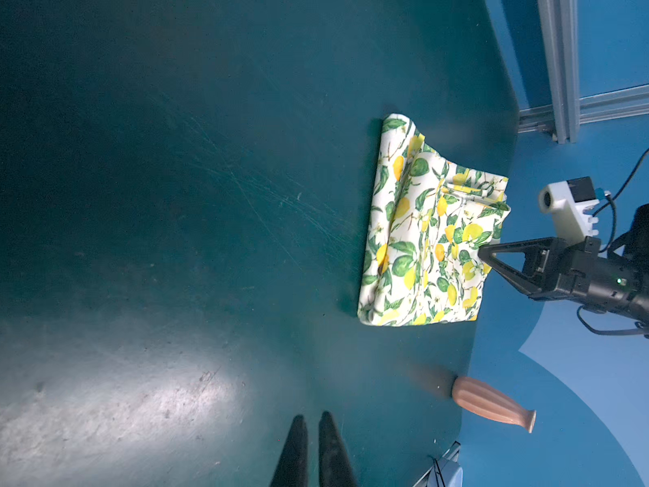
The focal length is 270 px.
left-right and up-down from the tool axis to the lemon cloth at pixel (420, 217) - Right: 10.5 centimetres; up: 0.8 centimetres.
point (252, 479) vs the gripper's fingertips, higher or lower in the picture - Lower.
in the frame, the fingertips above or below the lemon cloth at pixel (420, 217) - Below.
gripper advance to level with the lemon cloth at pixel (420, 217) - 18.8 centimetres.
